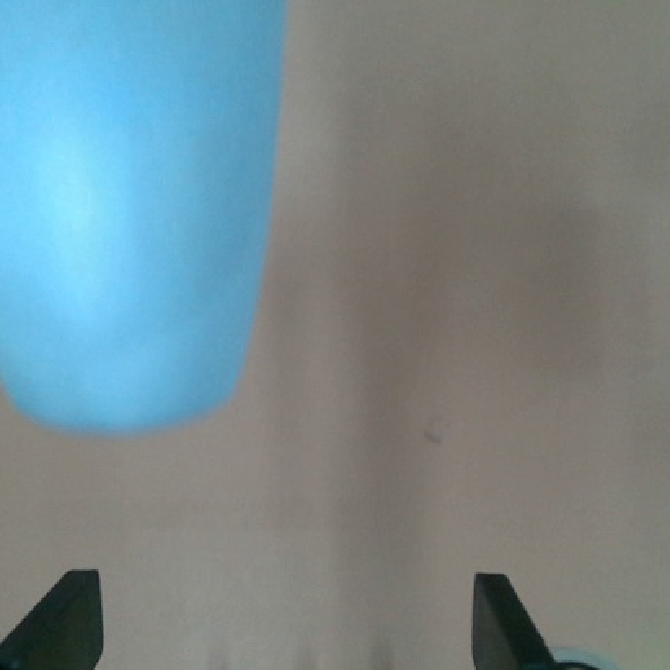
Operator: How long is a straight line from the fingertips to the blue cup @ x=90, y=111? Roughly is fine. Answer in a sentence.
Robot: The distance from the fingertips to the blue cup @ x=90, y=111 is 5 in.
